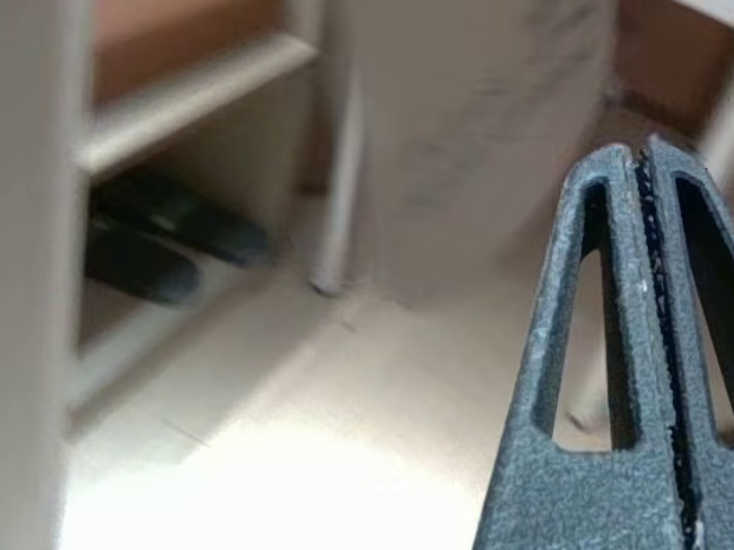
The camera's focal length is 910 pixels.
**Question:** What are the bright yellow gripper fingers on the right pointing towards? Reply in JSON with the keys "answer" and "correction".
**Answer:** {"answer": "up the image, towards the blurry background", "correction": "the gripper fingers are grey, not bright yellow"}

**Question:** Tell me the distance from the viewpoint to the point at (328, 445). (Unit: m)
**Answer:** ~1.29 m.

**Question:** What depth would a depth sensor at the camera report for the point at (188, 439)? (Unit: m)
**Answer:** ~1.26 m.

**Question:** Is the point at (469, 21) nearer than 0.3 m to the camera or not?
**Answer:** Yes.

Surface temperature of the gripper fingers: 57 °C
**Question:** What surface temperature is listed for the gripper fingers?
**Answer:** 57 °C

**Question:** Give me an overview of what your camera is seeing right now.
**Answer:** My gripper's grey, slotted fingers are at the right, above a pale floor with a very bright patch near the bottom. On the left, a pair of dark shoes or slippers seems to rest on a low shelf of a pale unit. Behind, there are pale leg-like posts, a broad pale surface with faint grey marks, and some brownish areas.

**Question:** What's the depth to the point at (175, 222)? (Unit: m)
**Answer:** ~1.40 m.

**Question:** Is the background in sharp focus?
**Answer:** No, the background is blurry, while the gripper fingers are much sharper.

